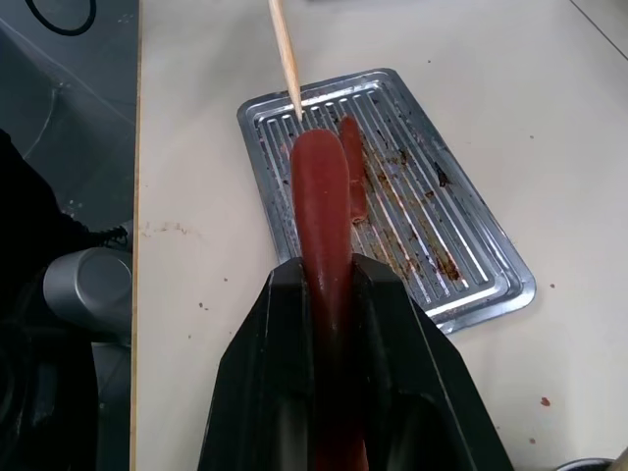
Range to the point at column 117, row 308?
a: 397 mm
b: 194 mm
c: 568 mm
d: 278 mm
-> a
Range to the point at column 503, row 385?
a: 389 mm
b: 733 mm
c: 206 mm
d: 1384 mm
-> c
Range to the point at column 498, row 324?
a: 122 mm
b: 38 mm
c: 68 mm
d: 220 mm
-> d
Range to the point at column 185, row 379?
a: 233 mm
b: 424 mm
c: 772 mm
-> a
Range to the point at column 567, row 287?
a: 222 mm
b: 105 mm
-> a
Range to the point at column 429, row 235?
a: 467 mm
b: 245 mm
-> b
